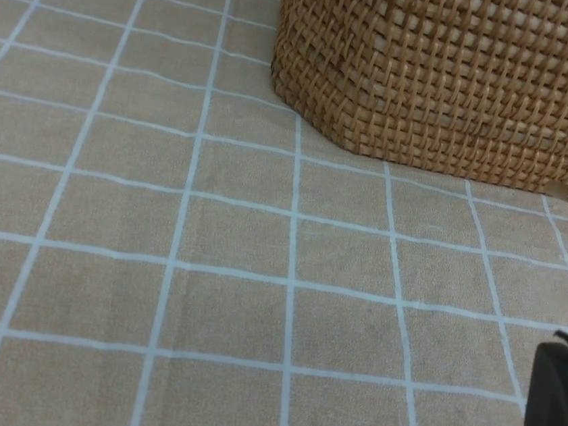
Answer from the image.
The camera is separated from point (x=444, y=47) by twenty-seven centimetres.
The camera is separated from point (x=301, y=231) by twenty-eight centimetres.
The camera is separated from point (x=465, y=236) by thirty-one centimetres.
